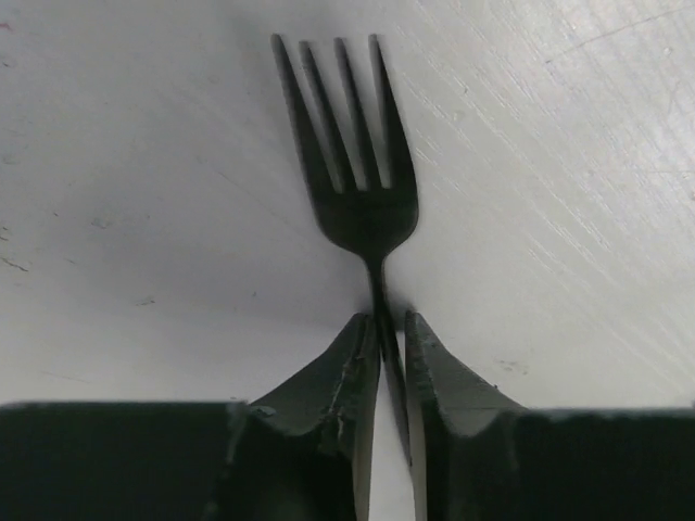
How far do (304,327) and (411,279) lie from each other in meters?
0.040

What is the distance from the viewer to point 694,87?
9.6 cm

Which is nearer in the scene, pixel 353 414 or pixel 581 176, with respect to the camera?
pixel 353 414

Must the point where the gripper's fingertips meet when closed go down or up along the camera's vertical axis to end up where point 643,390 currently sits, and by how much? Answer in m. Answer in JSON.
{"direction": "down", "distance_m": 0.029}

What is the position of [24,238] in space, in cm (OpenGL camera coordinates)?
(-8.8, 0.6, -13.7)

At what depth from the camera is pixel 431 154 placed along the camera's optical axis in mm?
111

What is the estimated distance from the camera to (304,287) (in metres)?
0.143

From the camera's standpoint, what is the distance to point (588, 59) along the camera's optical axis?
0.094 metres

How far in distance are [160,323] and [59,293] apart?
0.098 ft

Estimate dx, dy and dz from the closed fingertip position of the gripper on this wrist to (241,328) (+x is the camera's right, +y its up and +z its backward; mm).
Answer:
(-48, -2, -9)

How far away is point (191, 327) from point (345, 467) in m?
0.105

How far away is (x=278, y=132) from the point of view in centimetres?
11.1

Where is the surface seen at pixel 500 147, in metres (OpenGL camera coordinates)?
(0.036, 0.027, -0.108)

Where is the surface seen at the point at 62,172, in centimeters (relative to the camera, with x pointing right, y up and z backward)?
(-6.9, 2.2, -12.2)

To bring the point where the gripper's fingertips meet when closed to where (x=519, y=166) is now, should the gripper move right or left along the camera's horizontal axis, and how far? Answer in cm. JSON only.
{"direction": "right", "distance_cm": 2.8}

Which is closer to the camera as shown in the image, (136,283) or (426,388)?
(426,388)

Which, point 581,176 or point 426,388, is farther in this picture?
point 581,176

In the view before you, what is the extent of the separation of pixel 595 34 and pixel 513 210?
1.74 inches

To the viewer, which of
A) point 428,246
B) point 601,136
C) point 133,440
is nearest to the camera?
point 133,440

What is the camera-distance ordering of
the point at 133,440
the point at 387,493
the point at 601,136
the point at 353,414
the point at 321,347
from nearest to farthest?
the point at 133,440
the point at 353,414
the point at 601,136
the point at 321,347
the point at 387,493

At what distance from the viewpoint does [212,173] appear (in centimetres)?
11.9

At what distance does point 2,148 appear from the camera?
119 millimetres

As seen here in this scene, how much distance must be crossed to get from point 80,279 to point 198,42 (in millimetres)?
84

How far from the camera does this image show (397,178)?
0.371ft

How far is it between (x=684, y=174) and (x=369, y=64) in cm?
8.2

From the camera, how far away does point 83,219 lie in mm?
132

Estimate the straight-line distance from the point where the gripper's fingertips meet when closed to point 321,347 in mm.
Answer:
28
